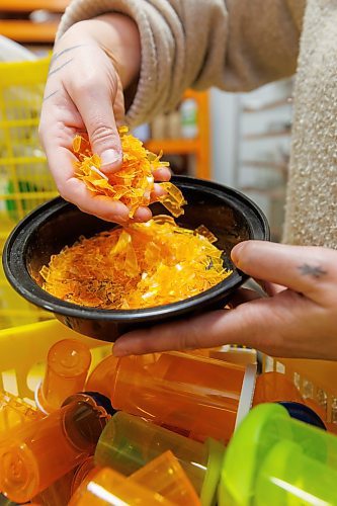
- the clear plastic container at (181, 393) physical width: 45 millimeters.
